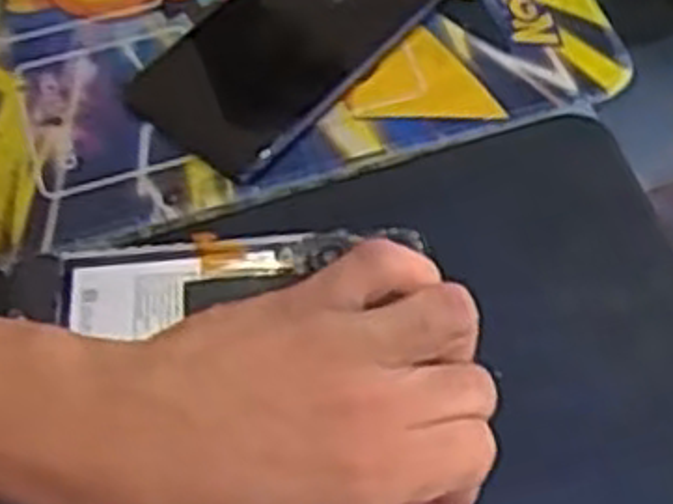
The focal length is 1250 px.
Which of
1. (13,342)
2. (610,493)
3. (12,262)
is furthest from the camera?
(12,262)

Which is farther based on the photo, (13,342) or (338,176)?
(338,176)

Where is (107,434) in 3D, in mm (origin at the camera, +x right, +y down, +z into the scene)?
(-67, 53, 379)

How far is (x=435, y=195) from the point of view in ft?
1.682

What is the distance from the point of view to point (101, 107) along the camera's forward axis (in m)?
0.532

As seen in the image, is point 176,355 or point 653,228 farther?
point 653,228

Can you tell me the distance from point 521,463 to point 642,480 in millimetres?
44

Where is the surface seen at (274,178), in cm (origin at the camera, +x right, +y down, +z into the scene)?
(-2.5, -3.0, 51.4)

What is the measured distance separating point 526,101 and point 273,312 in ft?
0.627

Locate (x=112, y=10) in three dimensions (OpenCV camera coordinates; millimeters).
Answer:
(-99, -107, 558)

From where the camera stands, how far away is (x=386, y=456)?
1.242ft

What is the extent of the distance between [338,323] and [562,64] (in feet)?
0.693

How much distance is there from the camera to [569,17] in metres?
0.562

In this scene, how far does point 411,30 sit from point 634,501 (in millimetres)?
229

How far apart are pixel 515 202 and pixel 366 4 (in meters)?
0.118

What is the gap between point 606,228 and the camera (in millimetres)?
496

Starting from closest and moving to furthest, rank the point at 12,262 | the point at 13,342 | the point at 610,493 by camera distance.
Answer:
the point at 13,342
the point at 610,493
the point at 12,262

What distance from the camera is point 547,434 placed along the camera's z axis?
458 mm

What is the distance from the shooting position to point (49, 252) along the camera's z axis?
491 mm

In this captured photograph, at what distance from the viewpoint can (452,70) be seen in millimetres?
546

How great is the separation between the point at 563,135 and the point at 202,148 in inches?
5.97

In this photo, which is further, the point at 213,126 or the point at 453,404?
the point at 213,126

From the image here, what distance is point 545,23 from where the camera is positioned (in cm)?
56.0
